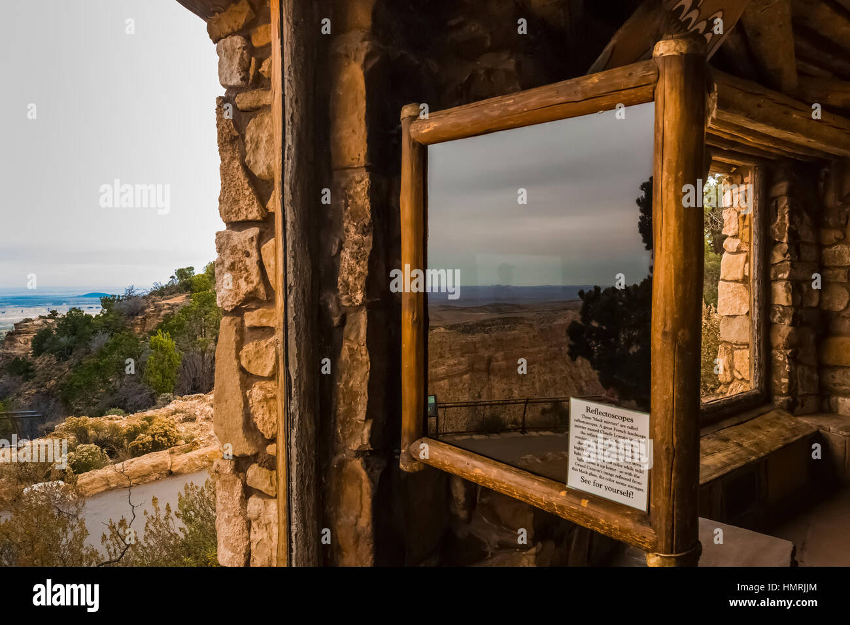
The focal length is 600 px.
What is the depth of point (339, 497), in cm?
156.4
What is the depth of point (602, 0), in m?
1.712
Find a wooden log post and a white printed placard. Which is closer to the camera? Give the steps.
Wooden log post: at (677, 300), depth: about 105.0 cm
White printed placard: at (609, 452), depth: about 117.6 cm
Comparison: 105.0 < 117.6
Closer to the camera: wooden log post
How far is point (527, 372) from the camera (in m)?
1.370
